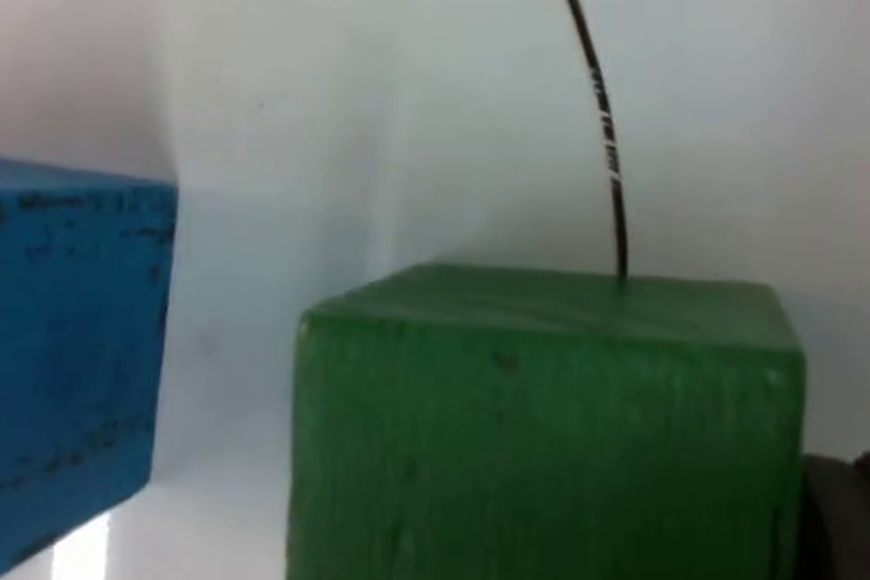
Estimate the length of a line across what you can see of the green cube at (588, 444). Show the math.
Actual size ≈ 5.2 cm
Edge pixels: (294, 444), (799, 444)
Size in pixels = 799 - 294 = 505 px
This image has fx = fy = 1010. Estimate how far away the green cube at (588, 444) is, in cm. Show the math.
Depth = focal length * actual size / size in pixels = 1010 * 5.2 / 505 = 10.4 cm
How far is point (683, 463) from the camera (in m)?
0.10
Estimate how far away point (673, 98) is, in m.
0.14
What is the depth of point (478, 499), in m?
0.10
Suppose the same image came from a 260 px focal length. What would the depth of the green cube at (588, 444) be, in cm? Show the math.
Depth = focal length * actual size / size in pixels = 260 * 5.2 / 505 = 2.7 cm
